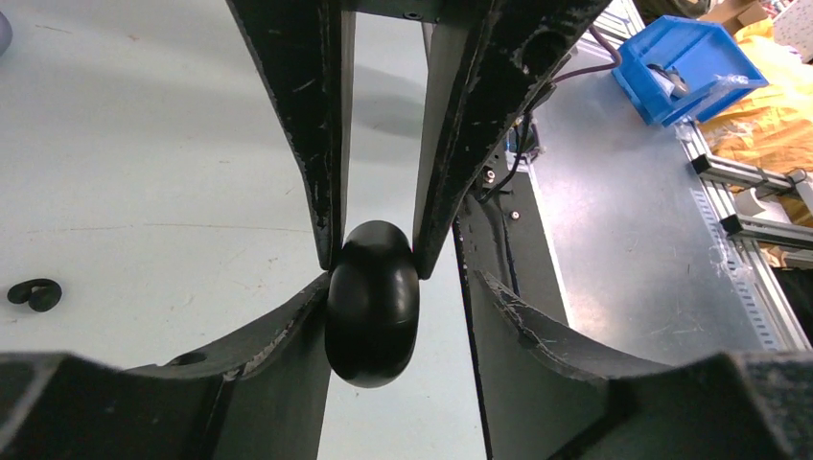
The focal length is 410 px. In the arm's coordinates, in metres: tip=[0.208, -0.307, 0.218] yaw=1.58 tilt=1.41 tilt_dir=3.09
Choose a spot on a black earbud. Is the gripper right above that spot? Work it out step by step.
Black earbud: pixel (37, 291)
Going straight down, the gripper lands at: (308, 382)
Offset right in the picture ≈ -0.187 m
Offset up in the picture ≈ 0.043 m
Picture right, in the arm's axes = (cos(yaw), sin(yaw)) = (cos(1.58), sin(1.58)) = (-0.009, 1.000)
Picture up, in the arm's axes = (-sin(yaw), cos(yaw)) = (-1.000, -0.009)
Move = offset right · picture right + offset up · picture up = -0.187 · (-0.009, 1.000) + 0.043 · (-1.000, -0.009) = (-0.041, -0.187) m
Goal = tip + move = (0.208, -0.307) + (-0.041, -0.187) = (0.167, -0.494) m
Distance to move = √((-0.041)² + (-0.187)²) = 0.191 m
Lined up (within 0.02 m)? 0.191 ≥ 0.02, so no
